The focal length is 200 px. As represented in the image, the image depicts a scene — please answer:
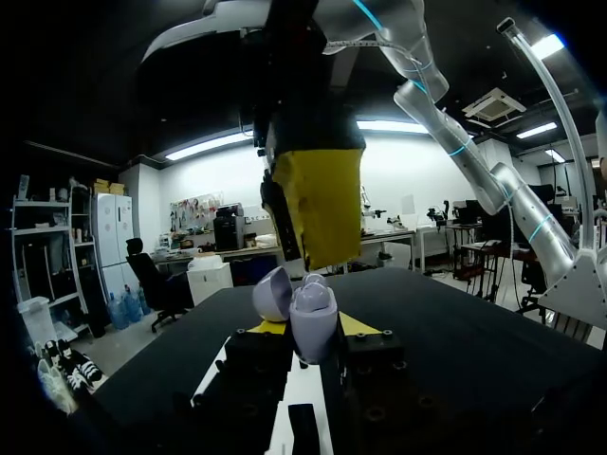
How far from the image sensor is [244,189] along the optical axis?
3042 millimetres

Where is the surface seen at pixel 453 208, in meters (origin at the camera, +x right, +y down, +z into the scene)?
(2.207, -0.498, 2.672)

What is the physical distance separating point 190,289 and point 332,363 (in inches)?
92.94

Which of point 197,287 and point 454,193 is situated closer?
point 197,287

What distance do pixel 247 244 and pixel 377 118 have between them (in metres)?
2.828

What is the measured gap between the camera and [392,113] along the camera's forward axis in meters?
2.700

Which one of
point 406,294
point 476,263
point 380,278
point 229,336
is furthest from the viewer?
point 476,263

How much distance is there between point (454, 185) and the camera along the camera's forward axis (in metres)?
3.138

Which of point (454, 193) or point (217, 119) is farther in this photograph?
point (454, 193)

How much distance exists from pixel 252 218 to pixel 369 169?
2.053m

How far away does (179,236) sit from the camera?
295.0 centimetres

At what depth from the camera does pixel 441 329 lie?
26.0cm

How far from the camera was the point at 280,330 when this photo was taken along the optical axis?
83 millimetres

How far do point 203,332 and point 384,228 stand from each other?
2.701 m

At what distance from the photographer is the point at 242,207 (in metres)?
2.882

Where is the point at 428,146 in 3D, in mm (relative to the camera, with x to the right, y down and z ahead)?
(2128, -1776, 3124)

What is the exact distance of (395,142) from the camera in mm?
3116
